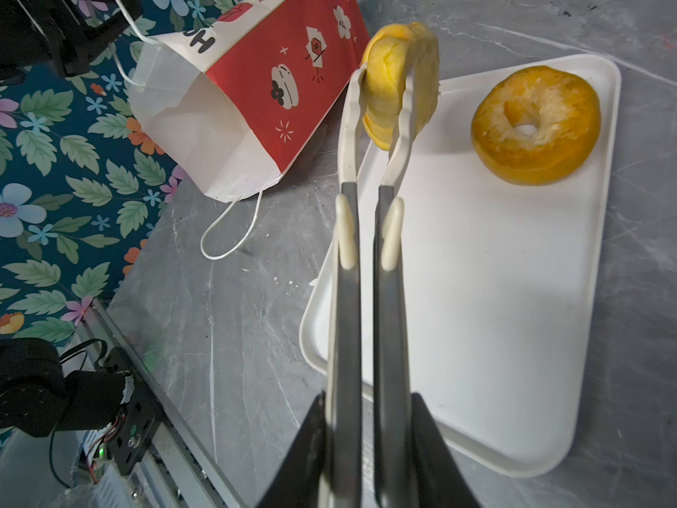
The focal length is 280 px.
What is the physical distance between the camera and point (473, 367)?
0.195m

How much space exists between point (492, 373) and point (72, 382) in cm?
46.7

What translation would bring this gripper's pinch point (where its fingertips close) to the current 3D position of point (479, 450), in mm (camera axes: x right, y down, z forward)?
(81, 69, 80)

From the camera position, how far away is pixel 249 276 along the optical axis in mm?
387

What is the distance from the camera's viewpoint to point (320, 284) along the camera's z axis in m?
0.300

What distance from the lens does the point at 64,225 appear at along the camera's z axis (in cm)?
60.6

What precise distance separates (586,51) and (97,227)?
0.833 m

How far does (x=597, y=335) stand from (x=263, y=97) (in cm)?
34.6

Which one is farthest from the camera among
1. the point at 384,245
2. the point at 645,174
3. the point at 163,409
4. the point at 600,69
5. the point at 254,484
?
the point at 163,409

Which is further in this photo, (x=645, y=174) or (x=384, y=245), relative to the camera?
(x=645, y=174)

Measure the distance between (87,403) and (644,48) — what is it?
657 mm

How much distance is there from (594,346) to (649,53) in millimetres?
228

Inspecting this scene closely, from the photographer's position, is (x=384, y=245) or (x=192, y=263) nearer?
(x=384, y=245)

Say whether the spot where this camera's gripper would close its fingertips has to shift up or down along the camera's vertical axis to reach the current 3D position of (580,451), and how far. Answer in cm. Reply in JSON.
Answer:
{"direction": "down", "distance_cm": 5.8}

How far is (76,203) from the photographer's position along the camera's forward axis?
611 mm

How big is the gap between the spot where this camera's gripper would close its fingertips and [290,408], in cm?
20.8

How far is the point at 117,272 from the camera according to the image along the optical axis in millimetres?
678

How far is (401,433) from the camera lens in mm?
67

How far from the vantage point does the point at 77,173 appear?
1.975 ft

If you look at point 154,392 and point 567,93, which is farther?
point 154,392

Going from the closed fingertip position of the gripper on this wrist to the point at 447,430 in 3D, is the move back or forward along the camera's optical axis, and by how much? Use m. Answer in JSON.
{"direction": "forward", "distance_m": 0.095}

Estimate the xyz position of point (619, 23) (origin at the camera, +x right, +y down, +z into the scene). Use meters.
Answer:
(0.248, -0.192, 0.221)

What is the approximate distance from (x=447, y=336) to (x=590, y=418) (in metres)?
0.090

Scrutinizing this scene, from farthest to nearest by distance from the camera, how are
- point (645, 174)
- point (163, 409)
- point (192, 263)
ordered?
point (192, 263) → point (163, 409) → point (645, 174)

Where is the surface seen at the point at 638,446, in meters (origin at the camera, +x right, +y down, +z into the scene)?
(0.160, 0.096, 0.138)

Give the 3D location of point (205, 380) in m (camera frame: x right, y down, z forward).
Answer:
(-0.156, 0.140, 0.362)

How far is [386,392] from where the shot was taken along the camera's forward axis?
7.1 cm
